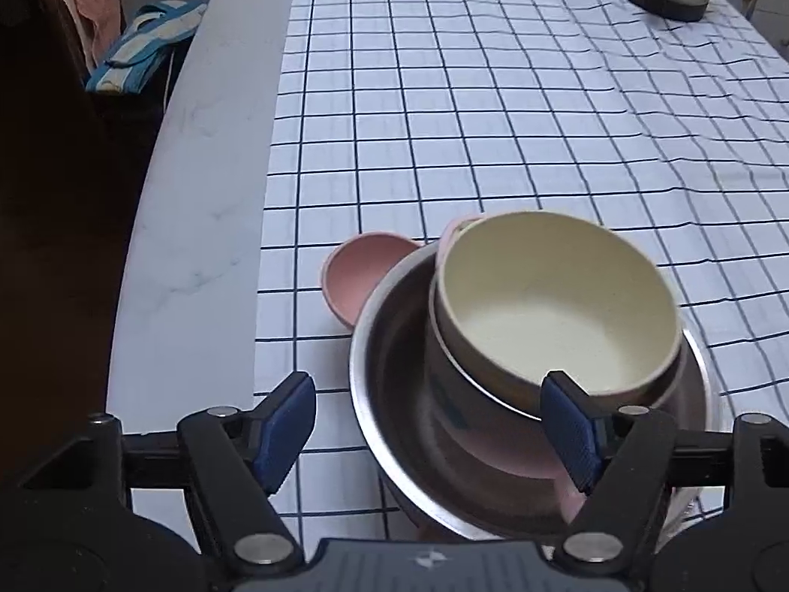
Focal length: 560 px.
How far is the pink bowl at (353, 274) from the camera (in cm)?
34.1
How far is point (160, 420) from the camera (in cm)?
31.5
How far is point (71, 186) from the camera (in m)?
1.46
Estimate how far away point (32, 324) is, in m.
1.16
